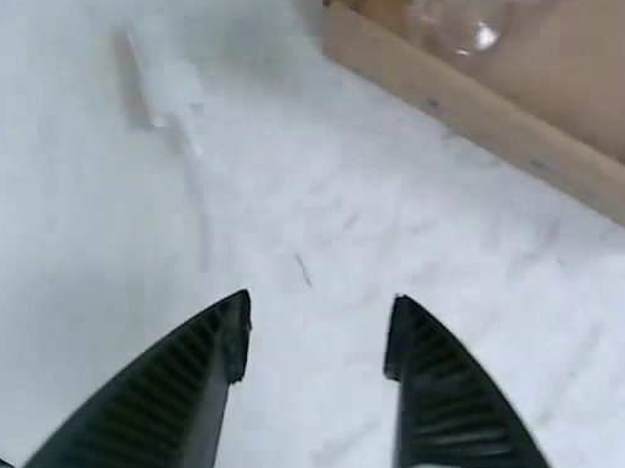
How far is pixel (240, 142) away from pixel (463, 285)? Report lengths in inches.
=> 4.0
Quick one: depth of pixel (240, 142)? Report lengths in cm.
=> 21.7
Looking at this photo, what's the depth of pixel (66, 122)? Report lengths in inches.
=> 8.7
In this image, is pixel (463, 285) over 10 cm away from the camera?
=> Yes.
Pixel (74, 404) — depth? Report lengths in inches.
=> 8.9
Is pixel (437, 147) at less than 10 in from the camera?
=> Yes.
